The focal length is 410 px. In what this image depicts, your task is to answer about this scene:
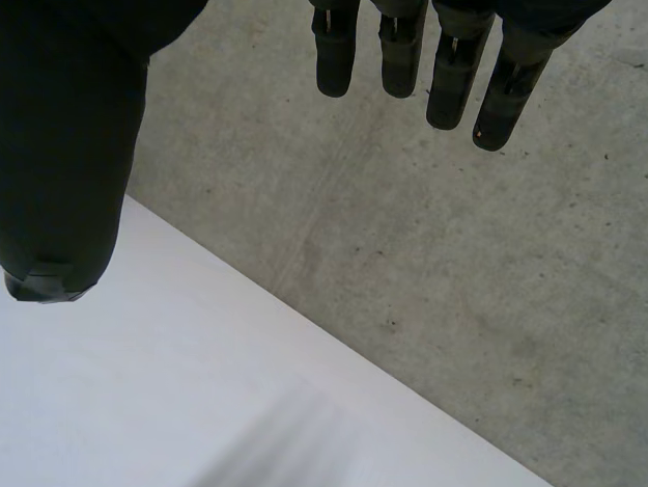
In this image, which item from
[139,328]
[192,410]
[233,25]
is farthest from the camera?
[233,25]

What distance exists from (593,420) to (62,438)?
0.658 metres

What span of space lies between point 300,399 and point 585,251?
44.3 centimetres

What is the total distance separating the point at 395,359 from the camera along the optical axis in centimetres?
68.1

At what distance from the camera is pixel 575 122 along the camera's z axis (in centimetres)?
57.0

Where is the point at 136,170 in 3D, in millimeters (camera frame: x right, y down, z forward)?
(-391, -151, 842)

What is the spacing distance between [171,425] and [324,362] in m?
0.282

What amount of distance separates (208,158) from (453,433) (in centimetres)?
63.0

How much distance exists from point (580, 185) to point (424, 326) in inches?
12.02

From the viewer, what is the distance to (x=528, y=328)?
1.997 feet

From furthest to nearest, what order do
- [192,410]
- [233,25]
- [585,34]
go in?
[233,25] > [585,34] > [192,410]

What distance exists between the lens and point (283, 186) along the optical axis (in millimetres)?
730

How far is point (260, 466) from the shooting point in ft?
1.210

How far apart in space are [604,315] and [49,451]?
65.8cm

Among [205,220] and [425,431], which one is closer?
[425,431]

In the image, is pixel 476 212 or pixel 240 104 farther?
pixel 240 104

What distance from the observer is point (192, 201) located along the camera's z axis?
799 millimetres

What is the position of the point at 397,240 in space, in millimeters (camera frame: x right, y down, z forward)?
(119, -5, 667)

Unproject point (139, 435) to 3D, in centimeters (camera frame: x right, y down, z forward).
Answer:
(-15.4, 16.0, 33.7)

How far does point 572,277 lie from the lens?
584 millimetres

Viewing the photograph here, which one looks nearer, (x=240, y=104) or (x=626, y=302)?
(x=626, y=302)

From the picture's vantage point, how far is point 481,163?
2.020 feet

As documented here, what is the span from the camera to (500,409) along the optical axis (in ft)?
2.065
